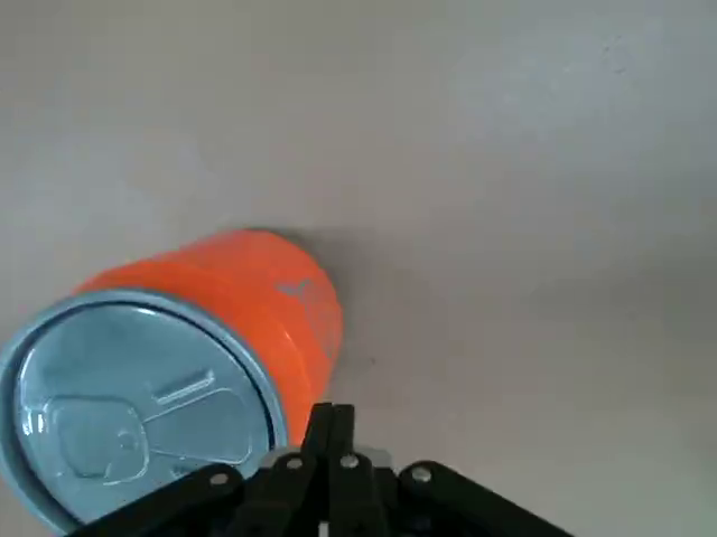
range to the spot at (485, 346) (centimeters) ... 41.9
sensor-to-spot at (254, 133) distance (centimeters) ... 39.5
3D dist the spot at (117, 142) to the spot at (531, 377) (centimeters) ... 45.7
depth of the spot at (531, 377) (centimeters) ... 42.2
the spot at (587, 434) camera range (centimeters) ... 43.0
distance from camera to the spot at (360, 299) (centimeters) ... 41.8
